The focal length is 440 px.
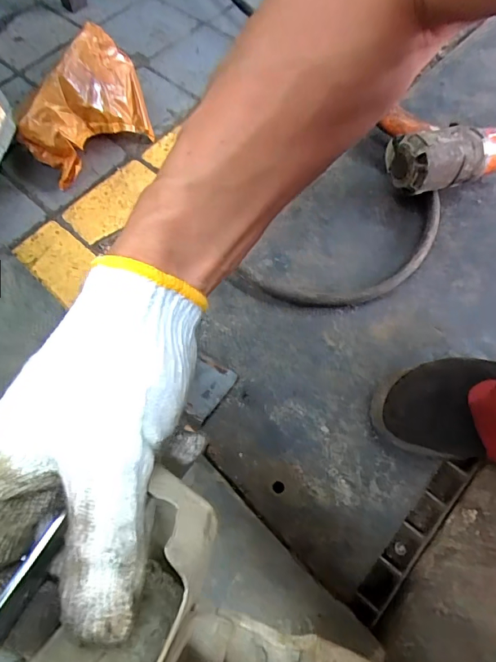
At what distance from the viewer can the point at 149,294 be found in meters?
0.192

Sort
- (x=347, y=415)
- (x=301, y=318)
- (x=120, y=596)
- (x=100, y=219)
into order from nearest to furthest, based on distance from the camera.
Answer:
1. (x=120, y=596)
2. (x=347, y=415)
3. (x=301, y=318)
4. (x=100, y=219)

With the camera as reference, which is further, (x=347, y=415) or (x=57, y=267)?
(x=57, y=267)

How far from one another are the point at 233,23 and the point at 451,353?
2.256ft

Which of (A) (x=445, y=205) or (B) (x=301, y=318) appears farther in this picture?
(A) (x=445, y=205)

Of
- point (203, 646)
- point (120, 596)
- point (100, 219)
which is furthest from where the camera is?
point (100, 219)

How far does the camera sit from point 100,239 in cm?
60.7

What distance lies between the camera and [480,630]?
406 millimetres

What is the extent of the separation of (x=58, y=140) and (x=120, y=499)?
55.2cm

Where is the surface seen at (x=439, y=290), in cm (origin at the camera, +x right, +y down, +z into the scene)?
(24.7, -5.2, 56.8)

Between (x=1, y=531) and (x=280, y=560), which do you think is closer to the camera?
(x=1, y=531)

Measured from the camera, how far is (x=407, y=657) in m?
0.397

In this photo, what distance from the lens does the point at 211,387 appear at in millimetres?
516

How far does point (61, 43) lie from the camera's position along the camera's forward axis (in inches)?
31.65

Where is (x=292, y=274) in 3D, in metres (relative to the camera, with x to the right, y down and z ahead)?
(0.060, -0.075, 0.590)

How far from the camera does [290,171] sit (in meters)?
0.232

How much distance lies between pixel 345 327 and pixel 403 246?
5.75 inches

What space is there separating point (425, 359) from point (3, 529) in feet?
1.538

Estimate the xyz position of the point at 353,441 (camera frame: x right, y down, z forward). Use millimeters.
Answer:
(116, 122, 487)

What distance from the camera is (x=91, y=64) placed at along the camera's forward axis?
1.930 ft

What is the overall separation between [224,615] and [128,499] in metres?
0.070

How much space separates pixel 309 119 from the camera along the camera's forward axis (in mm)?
221

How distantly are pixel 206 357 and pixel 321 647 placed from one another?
15.21 inches
